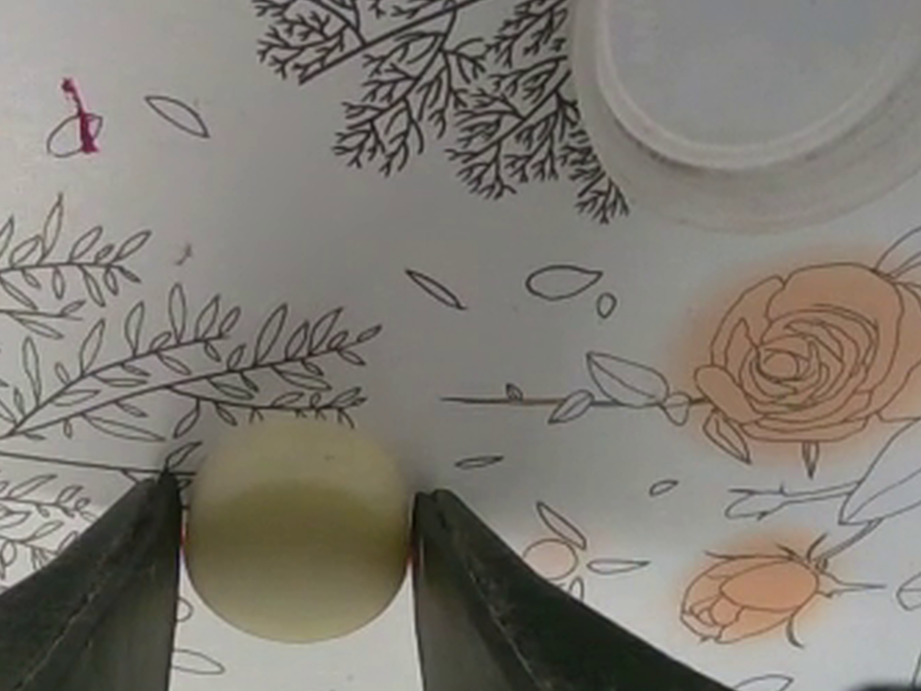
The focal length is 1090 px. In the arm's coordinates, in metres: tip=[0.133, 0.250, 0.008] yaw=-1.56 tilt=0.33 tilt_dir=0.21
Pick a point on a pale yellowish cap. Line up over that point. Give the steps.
Pale yellowish cap: at (297, 529)
Going straight down, the gripper lands at: (294, 508)
Gap right in the picture ≈ 0.002 m
Gap up in the picture ≈ 0.005 m
Picture right, in the arm's axes = (cos(yaw), sin(yaw)) = (cos(-1.56), sin(-1.56)) = (0.011, -1.000)
Picture up, in the arm's axes = (-sin(yaw), cos(yaw)) = (1.000, 0.011)
Move = gap right · picture right + gap up · picture up = 0.002 · (0.011, -1.000) + 0.005 · (1.000, 0.011) = (0.005, -0.002) m
Target = tip + move = (0.133, 0.250) + (0.005, -0.002) = (0.138, 0.248) m
Length of the move = √(0.005² + (-0.002)²) = 0.005 m
Lined up already (within 0.02 m)? 0.005 < 0.02, so yes
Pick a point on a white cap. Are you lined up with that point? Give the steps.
White cap: at (800, 1)
Going straight down, the gripper lands at: (294, 508)
Gap right in the picture ≈ 0.053 m
Gap up in the picture ≈ 0.067 m
Picture right, in the arm's axes = (cos(yaw), sin(yaw)) = (cos(-1.56), sin(-1.56)) = (0.011, -1.000)
Picture up, in the arm's axes = (-sin(yaw), cos(yaw)) = (1.000, 0.011)
Move = gap right · picture right + gap up · picture up = 0.053 · (0.011, -1.000) + 0.067 · (1.000, 0.011) = (0.068, -0.052) m
Target = tip + move = (0.133, 0.250) + (0.068, -0.052) = (0.201, 0.198) m
Length of the move = √(0.068² + (-0.052)²) = 0.086 m
Lined up (within 0.02 m)? 0.086 ≥ 0.02, so no
